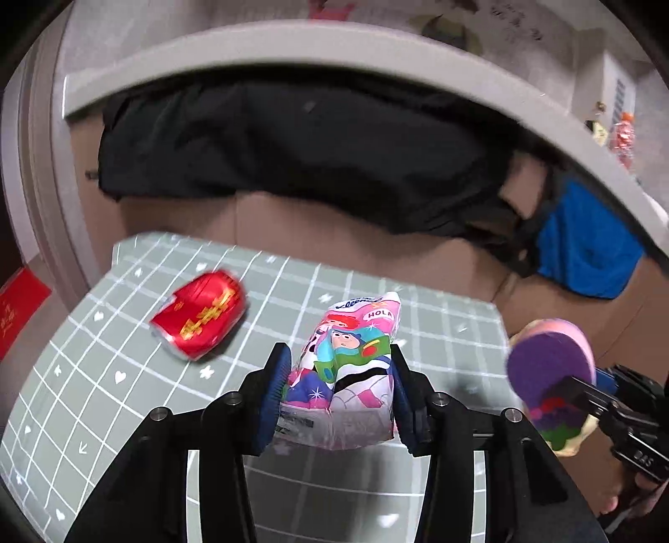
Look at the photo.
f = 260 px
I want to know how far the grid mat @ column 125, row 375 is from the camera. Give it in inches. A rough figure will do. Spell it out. seven inches
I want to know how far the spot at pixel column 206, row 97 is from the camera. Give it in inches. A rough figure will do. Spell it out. nine inches
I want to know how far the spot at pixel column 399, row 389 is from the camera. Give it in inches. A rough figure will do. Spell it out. four inches
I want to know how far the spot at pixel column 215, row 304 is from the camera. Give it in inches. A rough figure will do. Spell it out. nine inches
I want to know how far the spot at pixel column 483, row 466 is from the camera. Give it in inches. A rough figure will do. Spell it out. seven inches
